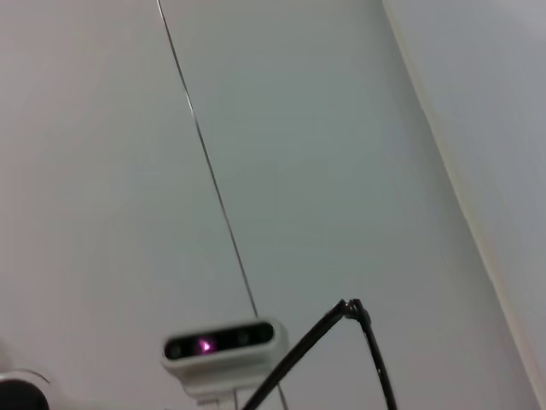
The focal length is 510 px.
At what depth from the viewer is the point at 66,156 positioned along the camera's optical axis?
0.742 metres

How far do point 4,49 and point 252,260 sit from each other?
0.473 meters

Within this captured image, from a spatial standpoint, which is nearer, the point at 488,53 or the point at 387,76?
the point at 488,53

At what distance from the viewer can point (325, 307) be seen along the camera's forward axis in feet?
2.468

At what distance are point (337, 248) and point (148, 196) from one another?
0.287 m

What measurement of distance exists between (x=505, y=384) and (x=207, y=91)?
0.621 metres

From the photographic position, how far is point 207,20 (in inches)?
31.48

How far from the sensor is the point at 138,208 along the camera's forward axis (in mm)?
743

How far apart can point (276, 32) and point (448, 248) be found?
1.398 feet

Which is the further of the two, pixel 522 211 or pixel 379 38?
pixel 379 38

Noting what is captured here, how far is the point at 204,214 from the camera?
2.468ft

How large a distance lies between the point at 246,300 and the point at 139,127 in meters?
0.296

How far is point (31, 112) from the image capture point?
74.6 centimetres

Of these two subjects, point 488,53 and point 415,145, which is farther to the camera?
point 415,145

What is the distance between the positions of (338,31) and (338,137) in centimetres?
17.5

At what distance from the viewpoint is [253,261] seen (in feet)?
2.462

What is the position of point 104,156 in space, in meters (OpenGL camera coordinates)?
(-0.251, 0.072, -0.749)

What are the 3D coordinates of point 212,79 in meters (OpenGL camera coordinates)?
(-0.101, 0.192, -0.785)

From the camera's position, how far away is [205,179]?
761 mm

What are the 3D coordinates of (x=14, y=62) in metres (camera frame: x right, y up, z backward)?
(-0.381, 0.208, -0.754)

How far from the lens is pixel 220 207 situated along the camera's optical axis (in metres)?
0.757
